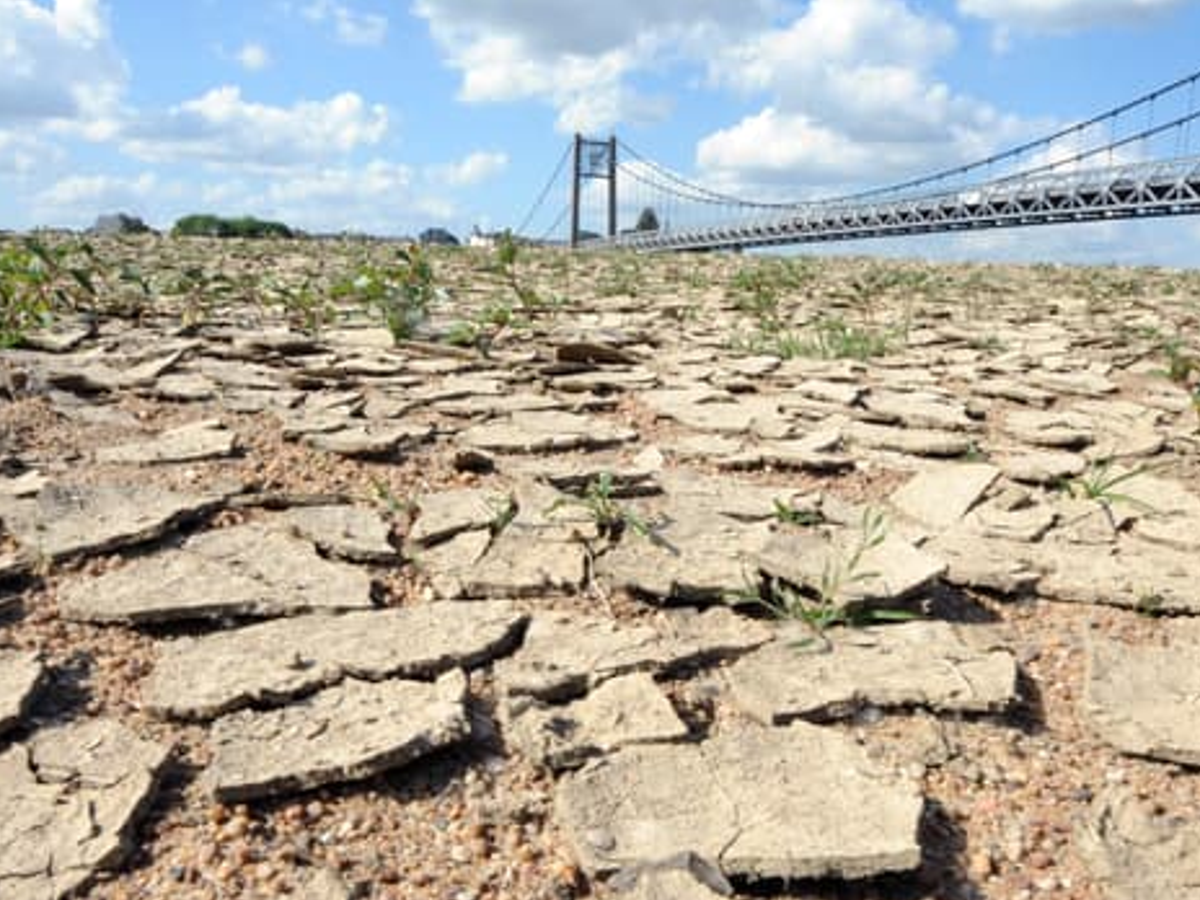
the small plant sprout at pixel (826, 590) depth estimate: 678 mm
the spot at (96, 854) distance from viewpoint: 552 mm
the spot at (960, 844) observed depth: 576 mm
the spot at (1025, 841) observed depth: 577 mm
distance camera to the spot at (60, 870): 549 mm
